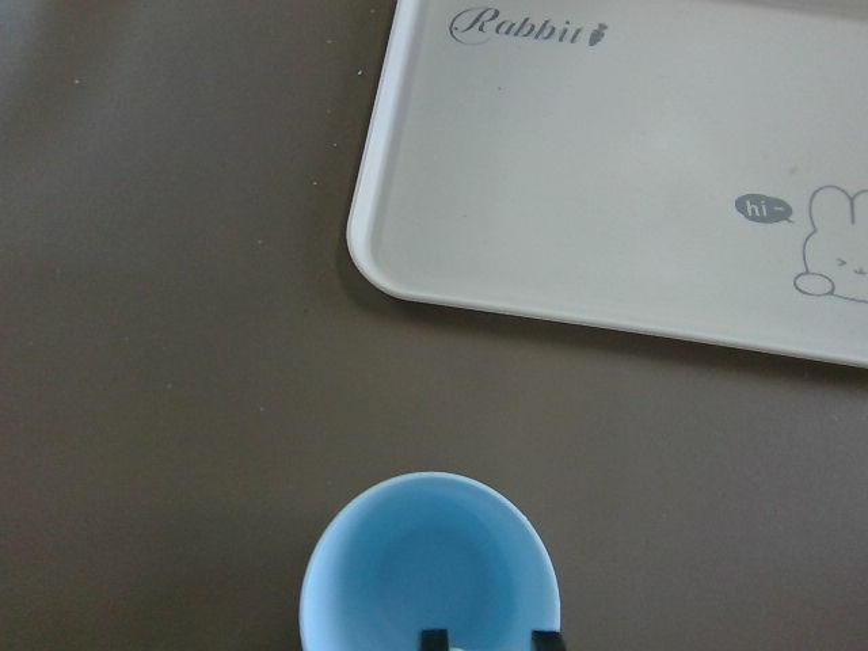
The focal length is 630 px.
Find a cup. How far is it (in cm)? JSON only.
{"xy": [429, 552], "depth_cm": 26.1}
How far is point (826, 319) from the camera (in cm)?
29.8
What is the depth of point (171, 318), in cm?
30.1
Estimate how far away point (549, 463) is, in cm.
27.9
